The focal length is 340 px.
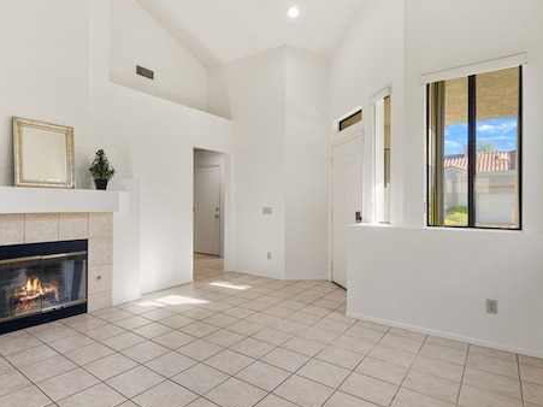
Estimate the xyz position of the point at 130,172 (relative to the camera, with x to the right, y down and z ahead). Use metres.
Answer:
(-1.87, -0.41, 4.24)

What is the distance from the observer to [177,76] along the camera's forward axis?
5.66 meters

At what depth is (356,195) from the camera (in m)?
4.83

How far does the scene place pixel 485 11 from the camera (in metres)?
3.23

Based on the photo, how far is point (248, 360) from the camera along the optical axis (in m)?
2.65

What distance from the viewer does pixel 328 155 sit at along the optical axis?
5.63 m

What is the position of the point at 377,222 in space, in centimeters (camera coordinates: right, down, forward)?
(123, 23, 422)

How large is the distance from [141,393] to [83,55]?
360 cm

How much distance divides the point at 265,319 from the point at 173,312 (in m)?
1.05

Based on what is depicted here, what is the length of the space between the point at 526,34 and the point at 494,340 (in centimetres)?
258

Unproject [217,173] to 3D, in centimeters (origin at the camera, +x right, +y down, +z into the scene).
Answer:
(-128, -68, 769)

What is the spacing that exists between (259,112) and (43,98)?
3281mm

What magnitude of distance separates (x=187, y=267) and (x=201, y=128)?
2229 millimetres

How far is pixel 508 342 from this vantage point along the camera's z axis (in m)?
3.10

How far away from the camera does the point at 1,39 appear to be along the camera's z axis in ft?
9.71

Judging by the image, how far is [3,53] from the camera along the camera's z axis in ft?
9.73

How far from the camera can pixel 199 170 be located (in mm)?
7989

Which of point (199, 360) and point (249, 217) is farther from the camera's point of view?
point (249, 217)

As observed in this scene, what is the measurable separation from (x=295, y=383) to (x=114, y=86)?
3814mm

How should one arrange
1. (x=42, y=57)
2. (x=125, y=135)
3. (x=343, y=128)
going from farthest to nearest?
1. (x=343, y=128)
2. (x=125, y=135)
3. (x=42, y=57)

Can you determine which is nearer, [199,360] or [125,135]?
[199,360]

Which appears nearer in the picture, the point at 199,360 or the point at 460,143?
the point at 199,360

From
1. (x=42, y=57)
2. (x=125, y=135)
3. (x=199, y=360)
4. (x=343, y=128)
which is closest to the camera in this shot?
(x=199, y=360)
